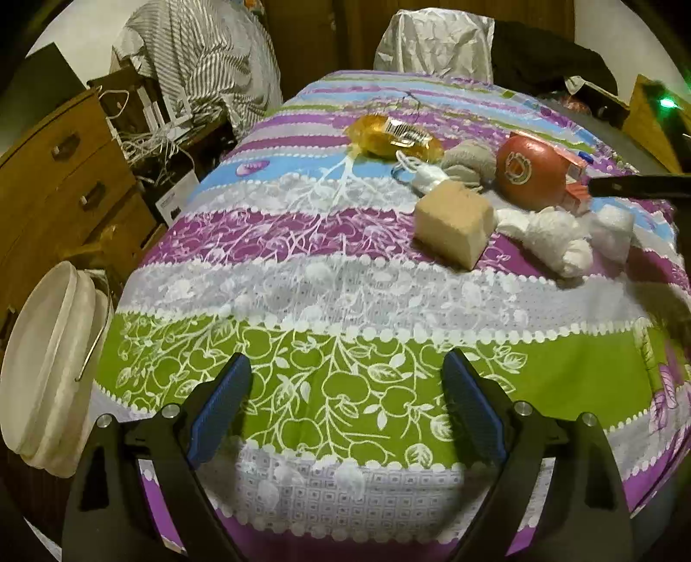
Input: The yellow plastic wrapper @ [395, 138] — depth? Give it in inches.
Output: Roughly 9.5 inches
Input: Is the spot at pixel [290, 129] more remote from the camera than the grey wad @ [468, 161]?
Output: Yes
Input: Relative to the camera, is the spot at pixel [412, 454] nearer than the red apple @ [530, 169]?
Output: Yes
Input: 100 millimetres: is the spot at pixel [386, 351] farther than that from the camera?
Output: Yes
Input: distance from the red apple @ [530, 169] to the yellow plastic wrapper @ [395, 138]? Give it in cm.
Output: Roughly 13.7 centimetres
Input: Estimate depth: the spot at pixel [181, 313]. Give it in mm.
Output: Roughly 139 millimetres
